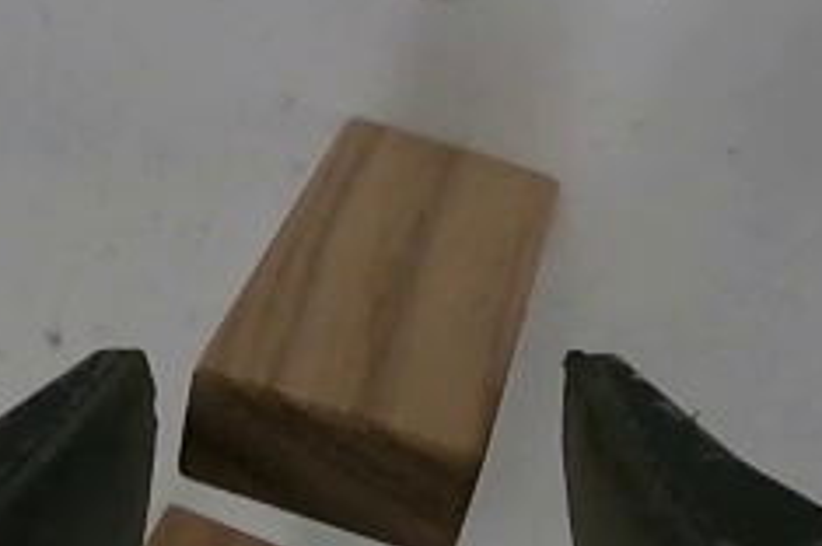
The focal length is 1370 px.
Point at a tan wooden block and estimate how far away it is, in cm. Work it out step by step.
Location: (348, 383)
Edges: (247, 288), (504, 371)
Size in the image = √((504 − 247)² + (371 − 288)²) = 270 px
True size ≈ 2.8 cm
Distance from the camera = focal length × true size ÷ size in the image = 1370 × 2.8 ÷ 270 = 14.2 cm
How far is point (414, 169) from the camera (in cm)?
17.3
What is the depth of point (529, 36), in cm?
17.0
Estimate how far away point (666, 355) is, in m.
0.189
